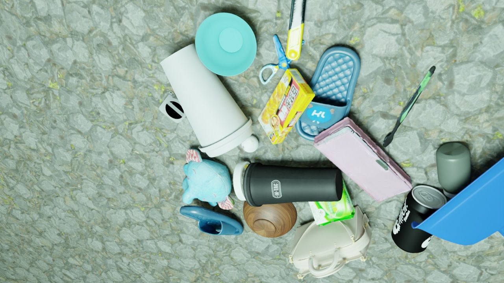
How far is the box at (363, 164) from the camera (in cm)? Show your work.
Edge pixels: (329, 127), (398, 194)
Physical size parallel to the image plane ≈ 20.3 cm
Apparent size = √((398 − 329)² + (194 − 127)²) = 96 px
Focal length ≈ 360 px
Distance = focal length × physical size / apparent size = 360 × 20.3 / 96 = 76.1 cm
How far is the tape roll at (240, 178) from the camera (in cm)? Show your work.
Edge pixels: (244, 161), (239, 200)
Physical size parallel to the image plane ≈ 9.5 cm
Apparent size = √((244 − 239)² + (200 − 161)²) = 39 px
Distance = focal length × physical size / apparent size = 360 × 9.5 / 39 = 87.7 cm
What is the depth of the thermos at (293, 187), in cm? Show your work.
Edge pixels: (243, 184), (342, 184)
Physical size parallel to the image plane ≈ 22.6 cm
Apparent size = 342 − 243 = 99 px
Distance = focal length × physical size / apparent size = 360 × 22.6 / 99 = 82.2 cm
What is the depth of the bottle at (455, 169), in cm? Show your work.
Edge pixels: (447, 142), (452, 197)
Physical size parallel to the image plane ≈ 11.1 cm
Apparent size = √((452 − 447)² + (197 − 142)²) = 55 px
Distance = focal length × physical size / apparent size = 360 × 11.1 / 55 = 72.7 cm
